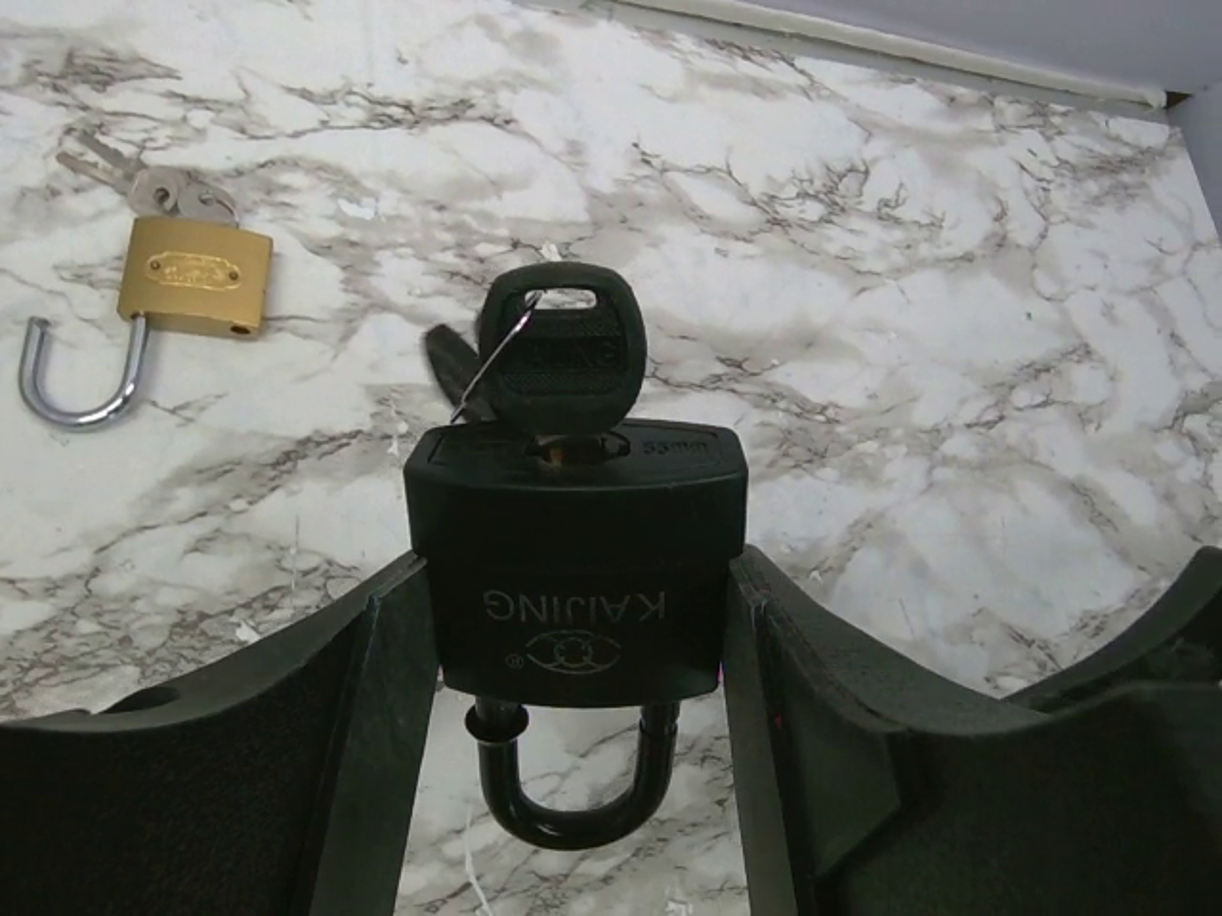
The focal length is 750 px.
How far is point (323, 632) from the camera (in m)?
0.096
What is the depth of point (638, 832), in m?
0.289
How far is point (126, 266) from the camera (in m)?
0.269
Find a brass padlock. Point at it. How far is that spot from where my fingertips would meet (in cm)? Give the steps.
Where the fingertips would meet: at (581, 561), depth ~ 14.9 cm
Brass padlock: at (193, 275), depth ~ 27.2 cm
Ahead = object depth - fingertip depth = 27.2 - 14.9 = 12.3 cm
Right of the fingertips ~ -14.8 cm
Down from the fingertips ~ -8.9 cm
Total distance = sqrt(ahead**2 + right**2 + down**2) = sqrt(12.3**2 + (-14.8)**2 + (-8.9)**2) = 21.2 cm
